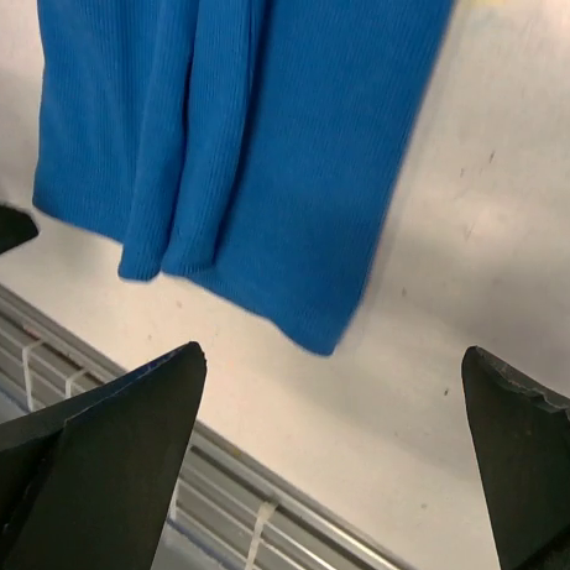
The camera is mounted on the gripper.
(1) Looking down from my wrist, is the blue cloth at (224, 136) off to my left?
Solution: Yes
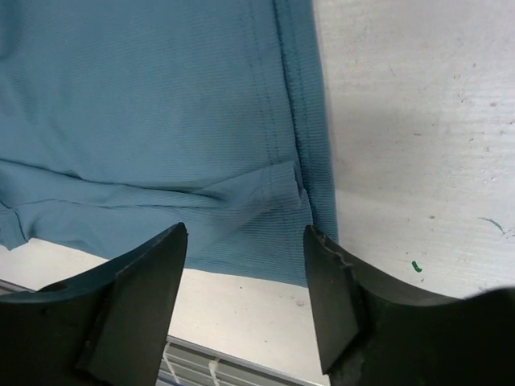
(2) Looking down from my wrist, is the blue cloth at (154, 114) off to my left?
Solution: Yes
